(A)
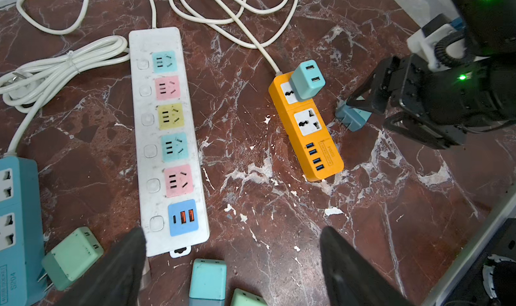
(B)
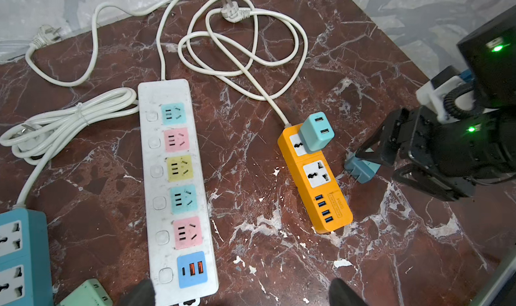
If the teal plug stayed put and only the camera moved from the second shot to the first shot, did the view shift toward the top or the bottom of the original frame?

the bottom

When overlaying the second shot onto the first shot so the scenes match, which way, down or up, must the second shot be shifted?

up

